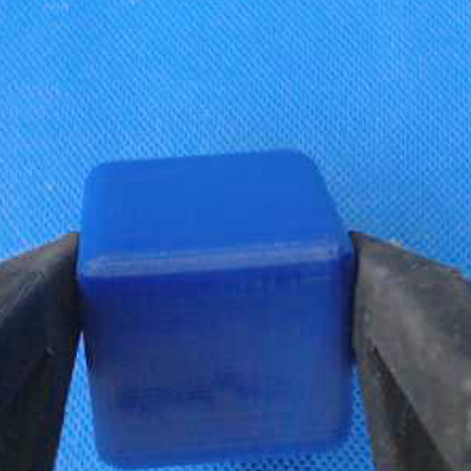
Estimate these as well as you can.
(1) How broad is the blue block in mm?
Solution: 35 millimetres
